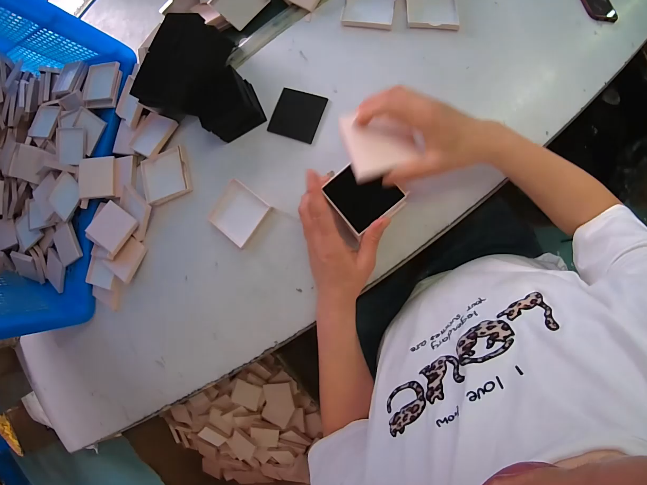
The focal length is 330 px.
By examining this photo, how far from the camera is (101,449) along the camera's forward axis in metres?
1.492

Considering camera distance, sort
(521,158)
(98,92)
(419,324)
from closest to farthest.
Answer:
1. (521,158)
2. (419,324)
3. (98,92)

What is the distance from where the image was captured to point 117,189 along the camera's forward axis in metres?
0.507

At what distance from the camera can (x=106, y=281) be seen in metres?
0.503

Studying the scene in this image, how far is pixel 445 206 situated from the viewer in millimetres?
425

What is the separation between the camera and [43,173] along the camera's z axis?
0.478 meters

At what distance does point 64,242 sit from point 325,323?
54.2 centimetres

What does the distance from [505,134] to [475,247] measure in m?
0.248

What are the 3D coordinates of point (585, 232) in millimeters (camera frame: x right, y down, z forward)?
(308, -4, 295)

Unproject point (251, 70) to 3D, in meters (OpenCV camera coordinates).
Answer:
(-0.114, -0.270, 0.458)

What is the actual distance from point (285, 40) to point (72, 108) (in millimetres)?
461

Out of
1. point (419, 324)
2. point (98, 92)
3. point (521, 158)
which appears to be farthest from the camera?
point (98, 92)

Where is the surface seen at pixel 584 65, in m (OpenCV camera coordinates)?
(0.431, -0.277, 0.346)

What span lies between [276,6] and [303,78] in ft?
0.544

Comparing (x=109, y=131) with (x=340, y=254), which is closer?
(x=340, y=254)

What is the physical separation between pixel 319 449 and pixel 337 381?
10.4cm

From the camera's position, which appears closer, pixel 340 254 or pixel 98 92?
pixel 340 254

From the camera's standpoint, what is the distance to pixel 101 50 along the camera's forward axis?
1.473 ft

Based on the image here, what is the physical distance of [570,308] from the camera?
0.217 m

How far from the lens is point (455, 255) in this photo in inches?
20.21

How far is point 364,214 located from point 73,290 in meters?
0.610

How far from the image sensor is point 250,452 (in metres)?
0.783
